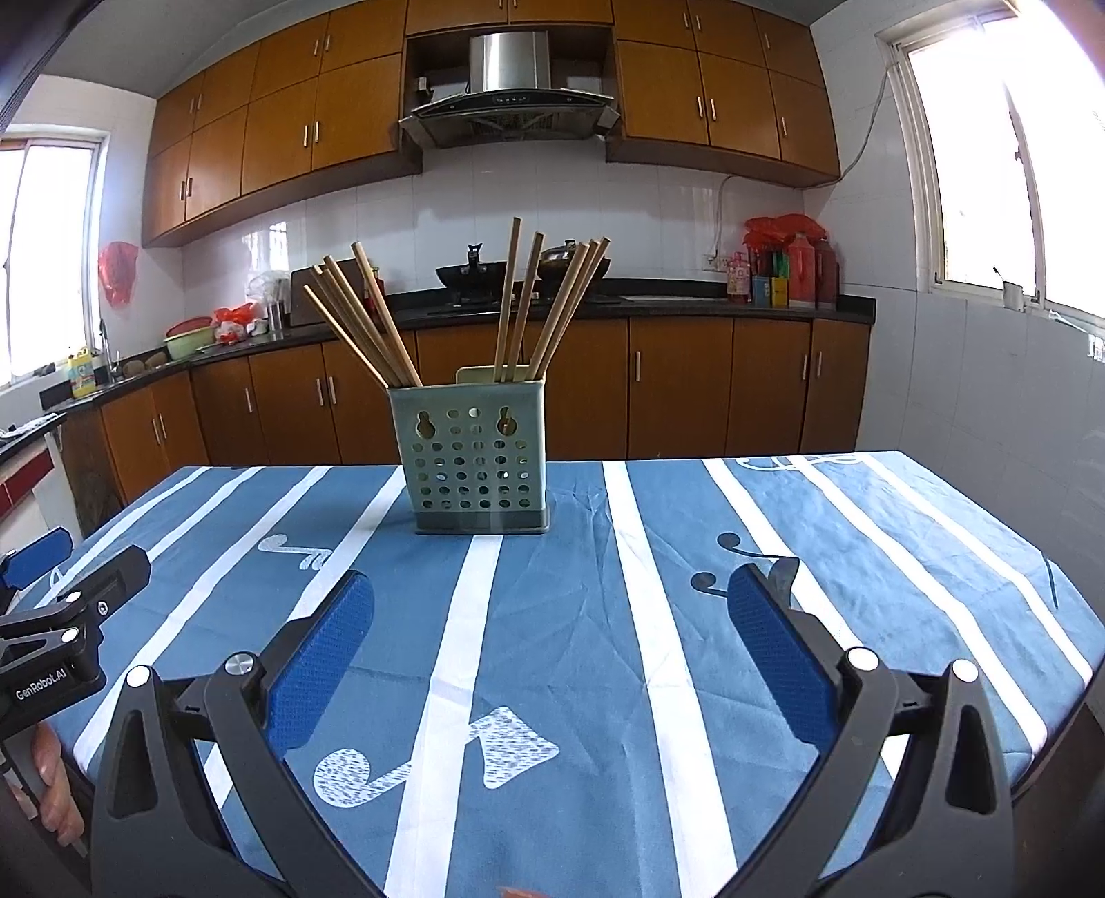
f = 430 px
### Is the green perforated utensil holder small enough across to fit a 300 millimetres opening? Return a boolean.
True

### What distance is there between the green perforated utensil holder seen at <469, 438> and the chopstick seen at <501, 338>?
Approx. 91 millimetres.

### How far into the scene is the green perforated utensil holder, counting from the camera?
Approx. 357 millimetres.

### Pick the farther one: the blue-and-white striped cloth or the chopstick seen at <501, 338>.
The chopstick.

